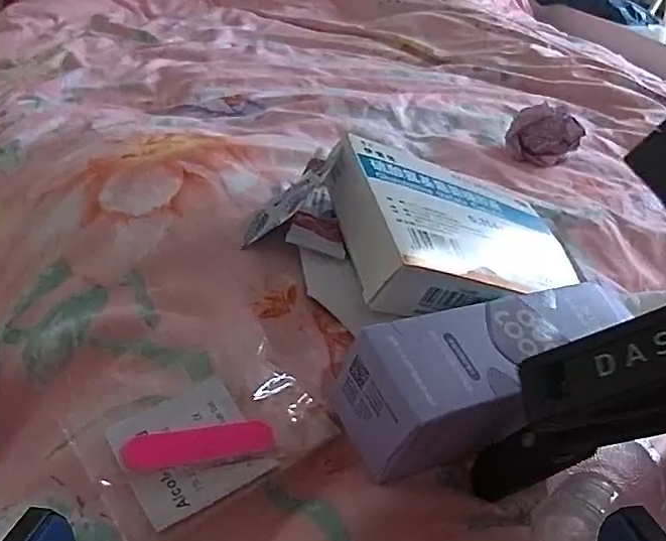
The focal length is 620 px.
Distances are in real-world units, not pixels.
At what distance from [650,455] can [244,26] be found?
39.65 inches

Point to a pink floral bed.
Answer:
[148,255]

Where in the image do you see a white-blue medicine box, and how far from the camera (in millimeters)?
[449, 223], 247 millimeters

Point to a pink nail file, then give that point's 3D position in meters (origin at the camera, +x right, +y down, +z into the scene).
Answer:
(195,442), at (-0.043, 0.054, 0.186)

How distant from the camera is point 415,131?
53.8cm

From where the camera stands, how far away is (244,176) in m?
0.306

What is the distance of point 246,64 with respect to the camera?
73.1 cm

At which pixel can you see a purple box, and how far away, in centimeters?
[428, 374], 16.7 centimeters

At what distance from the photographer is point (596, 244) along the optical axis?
1.240 ft

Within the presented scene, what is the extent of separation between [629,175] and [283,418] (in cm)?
43.7

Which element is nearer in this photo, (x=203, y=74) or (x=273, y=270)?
(x=273, y=270)

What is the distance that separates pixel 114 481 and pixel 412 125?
1.435 ft

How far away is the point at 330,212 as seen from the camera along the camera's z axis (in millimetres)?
249

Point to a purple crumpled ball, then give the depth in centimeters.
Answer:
(545, 133), 47.6 centimeters

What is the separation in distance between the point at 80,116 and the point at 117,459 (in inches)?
17.64

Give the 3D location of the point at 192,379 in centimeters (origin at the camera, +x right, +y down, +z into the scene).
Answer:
(-4.7, 3.6, 20.4)

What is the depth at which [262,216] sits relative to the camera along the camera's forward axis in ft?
0.852

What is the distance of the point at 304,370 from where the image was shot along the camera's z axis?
0.212 metres

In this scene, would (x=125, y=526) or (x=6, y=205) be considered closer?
(x=125, y=526)

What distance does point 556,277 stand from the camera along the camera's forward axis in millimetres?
258

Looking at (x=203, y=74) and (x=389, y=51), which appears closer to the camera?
(x=203, y=74)

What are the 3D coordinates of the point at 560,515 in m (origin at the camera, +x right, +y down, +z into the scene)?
(0.066, 0.069, 0.159)
